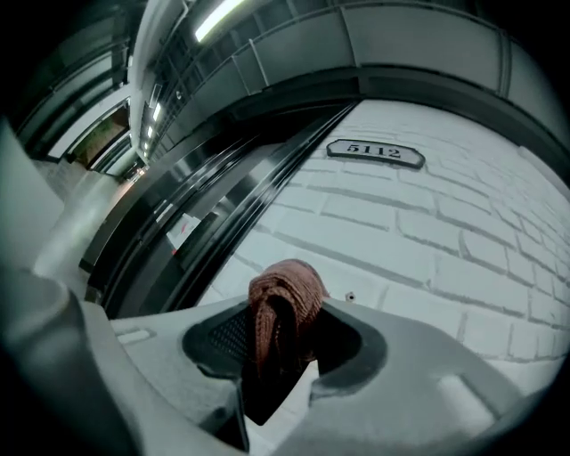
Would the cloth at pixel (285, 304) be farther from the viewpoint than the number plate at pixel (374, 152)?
No.
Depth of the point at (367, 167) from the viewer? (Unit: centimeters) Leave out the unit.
27.0
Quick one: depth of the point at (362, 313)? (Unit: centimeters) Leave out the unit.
6.6
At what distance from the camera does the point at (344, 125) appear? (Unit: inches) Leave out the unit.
19.1
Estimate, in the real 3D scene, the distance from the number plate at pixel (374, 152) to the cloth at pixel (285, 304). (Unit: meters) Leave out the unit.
0.398
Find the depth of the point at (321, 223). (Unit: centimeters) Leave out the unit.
21.8
